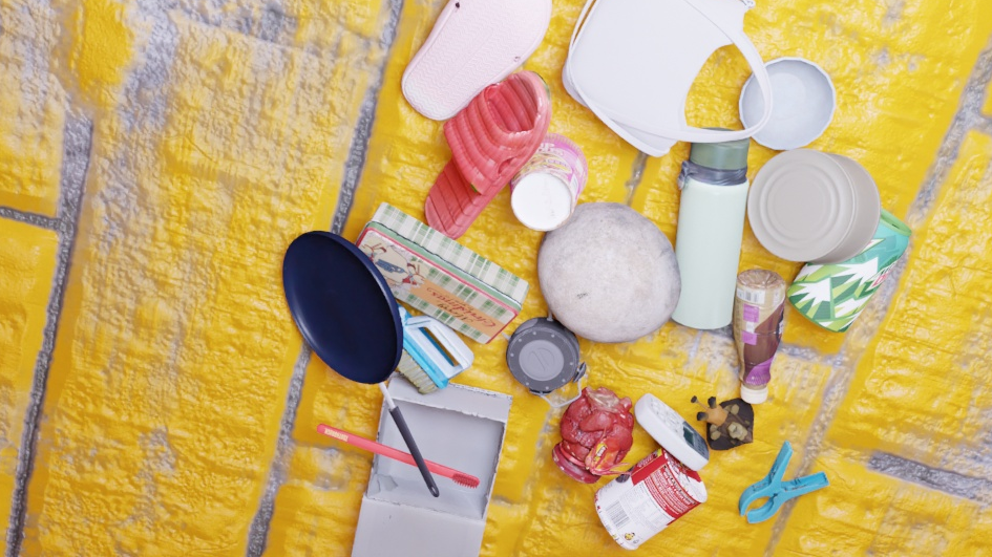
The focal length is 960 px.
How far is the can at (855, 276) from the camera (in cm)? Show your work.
Edges: (888, 211), (808, 320)
Actual span across the line of sight ≈ 15.7 cm
Apparent span = √((888 - 808)² + (320 - 211)²) = 135 px
Distance from the camera = focal length × actual span / apparent span = 960 × 15.7 / 135 = 111.6 cm
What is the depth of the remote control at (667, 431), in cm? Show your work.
Edges: (638, 400), (706, 463)
Actual span across the line of sight ≈ 11.8 cm
Apparent span = √((706 - 638)² + (463 - 400)²) = 93 px
Distance from the camera = focal length × actual span / apparent span = 960 × 11.8 / 93 = 121.8 cm
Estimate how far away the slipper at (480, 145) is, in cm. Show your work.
Edges: (545, 85), (426, 220)
Actual span across the line of sight ≈ 20.1 cm
Apparent span = √((545 - 426)² + (220 - 85)²) = 180 px
Distance from the camera = focal length × actual span / apparent span = 960 × 20.1 / 180 = 107.2 cm
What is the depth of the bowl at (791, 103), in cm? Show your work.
Edges: (739, 103), (836, 103)
Actual span across the line of sight ≈ 10.9 cm
Apparent span = 836 - 739 = 97 px
Distance from the camera = focal length × actual span / apparent span = 960 × 10.9 / 97 = 107.9 cm
